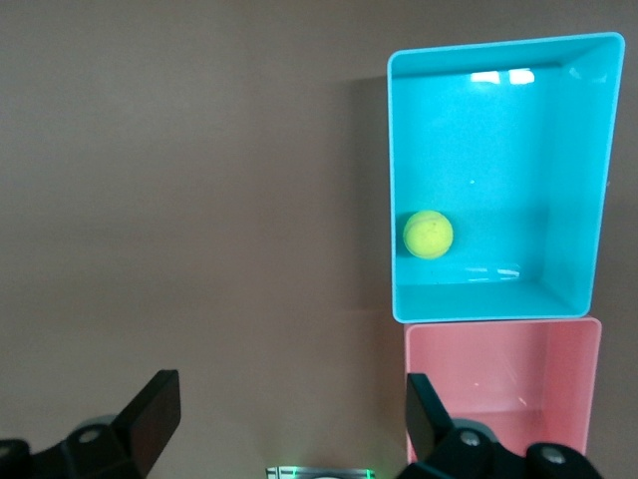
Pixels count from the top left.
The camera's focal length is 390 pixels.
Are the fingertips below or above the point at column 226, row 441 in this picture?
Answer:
The fingertips appear above the point at column 226, row 441 in the picture.
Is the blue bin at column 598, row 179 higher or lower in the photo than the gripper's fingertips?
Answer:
In the photo, the blue bin at column 598, row 179 appears higher than the gripper's fingertips.
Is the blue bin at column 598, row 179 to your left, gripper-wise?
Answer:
No
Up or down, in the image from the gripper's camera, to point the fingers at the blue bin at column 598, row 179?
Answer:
Up, in the camera frame.
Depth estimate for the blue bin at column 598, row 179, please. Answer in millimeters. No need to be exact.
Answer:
The blue bin at column 598, row 179 sits about 434 millimeters away.
